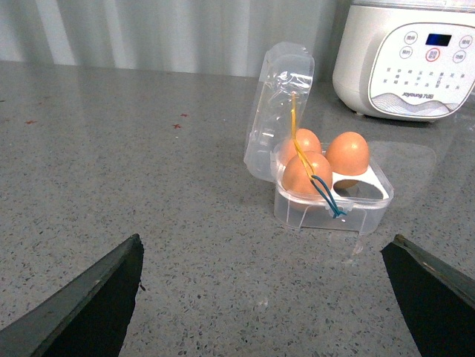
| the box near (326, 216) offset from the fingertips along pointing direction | 12.0 cm |
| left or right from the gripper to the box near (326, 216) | Right |
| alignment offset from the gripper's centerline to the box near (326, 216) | Right by 6.6 cm, down by 7.6 cm |
